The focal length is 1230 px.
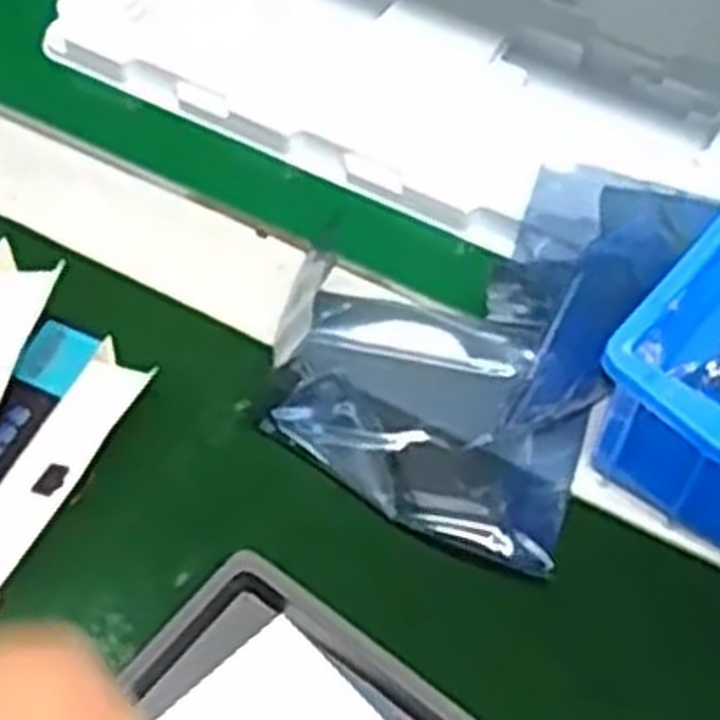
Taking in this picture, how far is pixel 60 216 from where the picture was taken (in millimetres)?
448

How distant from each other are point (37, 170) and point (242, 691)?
0.22 metres

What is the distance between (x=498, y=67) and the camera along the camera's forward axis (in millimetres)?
493

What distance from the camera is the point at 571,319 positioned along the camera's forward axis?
0.40 meters

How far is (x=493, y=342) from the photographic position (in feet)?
1.36

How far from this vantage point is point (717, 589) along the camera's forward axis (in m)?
0.38

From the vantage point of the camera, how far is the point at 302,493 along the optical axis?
15.40 inches

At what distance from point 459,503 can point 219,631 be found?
0.09m

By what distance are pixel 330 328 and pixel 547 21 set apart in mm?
177

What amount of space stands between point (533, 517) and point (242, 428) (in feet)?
0.32

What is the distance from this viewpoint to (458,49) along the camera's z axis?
0.50 meters

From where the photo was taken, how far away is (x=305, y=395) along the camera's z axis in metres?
0.40

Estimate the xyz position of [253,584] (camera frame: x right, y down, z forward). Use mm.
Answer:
(-30, 64, 346)

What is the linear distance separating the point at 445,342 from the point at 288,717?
0.14 metres

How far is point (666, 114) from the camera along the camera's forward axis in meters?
0.48

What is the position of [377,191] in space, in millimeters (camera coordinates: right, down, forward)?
(6, -62, 456)

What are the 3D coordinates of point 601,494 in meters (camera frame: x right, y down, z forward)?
(0.076, 0.043, 0.390)
